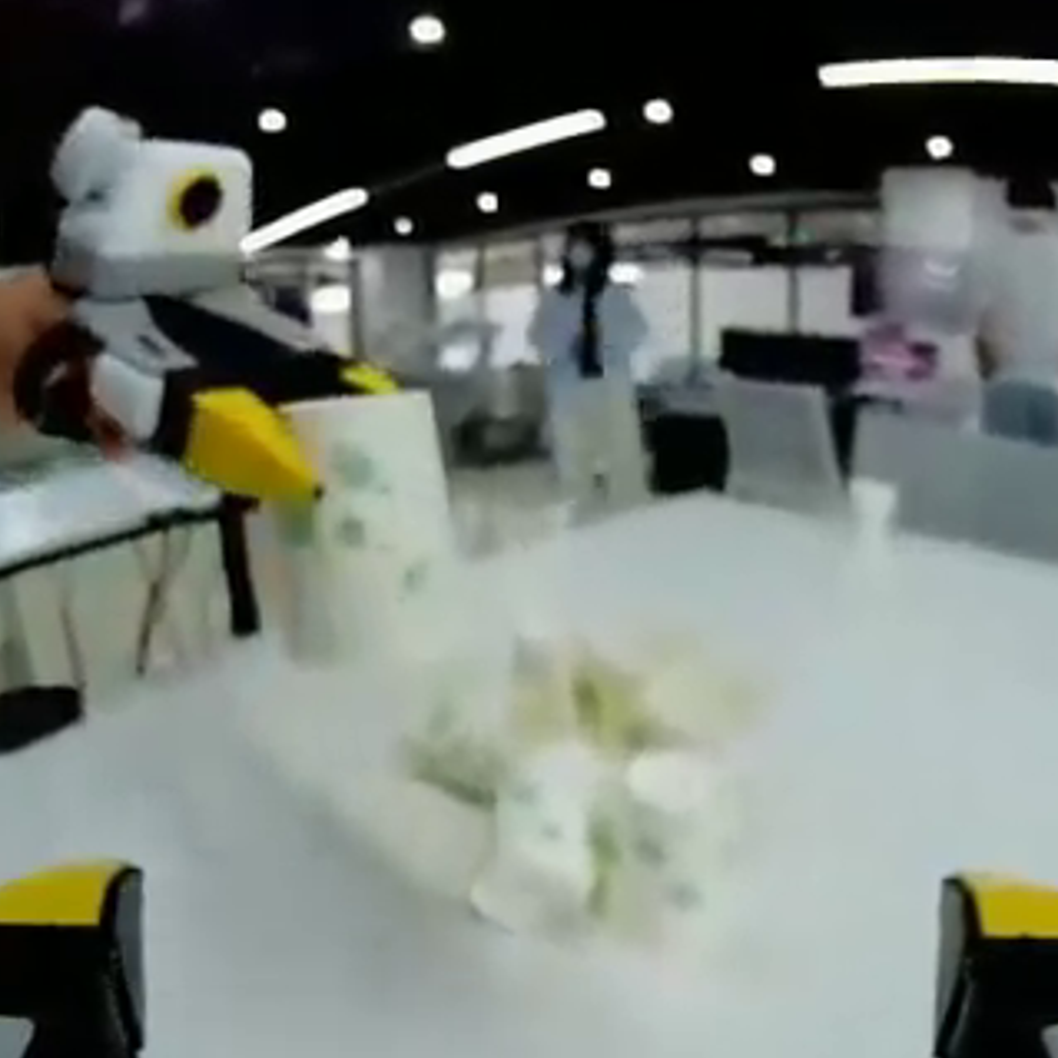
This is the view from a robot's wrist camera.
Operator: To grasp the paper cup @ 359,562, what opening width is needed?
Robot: 5.9 centimetres
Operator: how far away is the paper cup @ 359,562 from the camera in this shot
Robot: 20.9 centimetres
